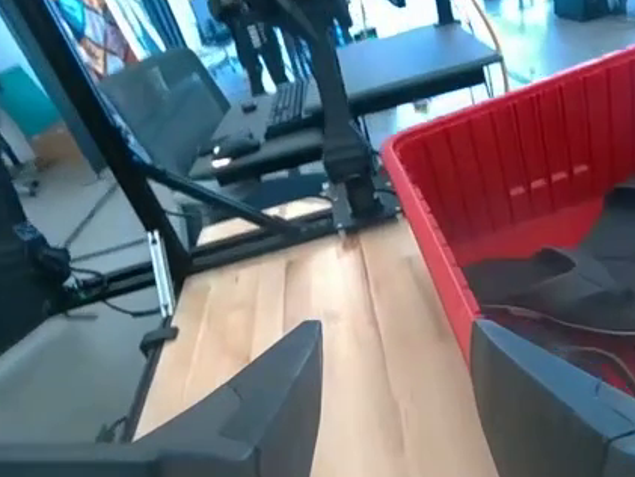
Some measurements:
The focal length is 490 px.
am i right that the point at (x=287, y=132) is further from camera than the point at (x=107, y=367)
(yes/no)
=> No.
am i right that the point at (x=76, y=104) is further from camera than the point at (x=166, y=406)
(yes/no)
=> Yes.
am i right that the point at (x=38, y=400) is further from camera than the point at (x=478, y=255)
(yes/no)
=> Yes.
